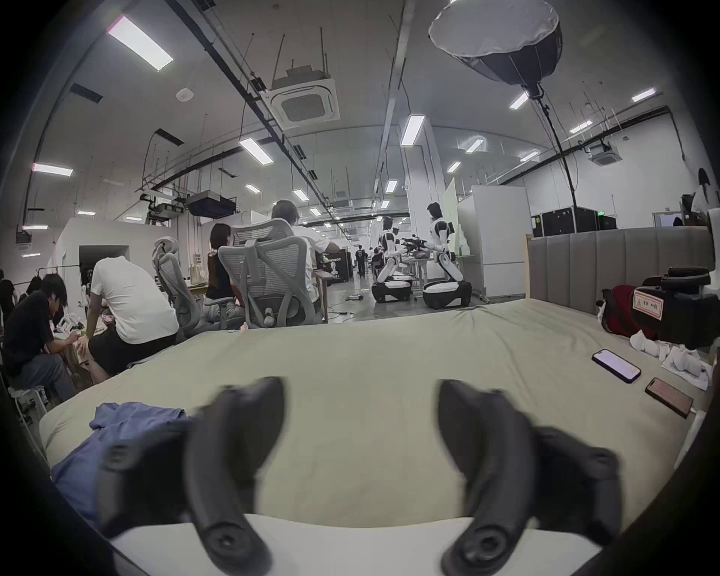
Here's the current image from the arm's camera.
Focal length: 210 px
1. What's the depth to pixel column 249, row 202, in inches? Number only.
253.5
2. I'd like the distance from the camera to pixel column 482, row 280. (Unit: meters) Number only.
2.884
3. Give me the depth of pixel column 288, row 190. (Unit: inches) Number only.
266.5
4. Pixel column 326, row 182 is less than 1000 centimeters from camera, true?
Yes
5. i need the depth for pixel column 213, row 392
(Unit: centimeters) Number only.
44.3
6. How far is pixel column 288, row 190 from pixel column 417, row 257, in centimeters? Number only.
551.7
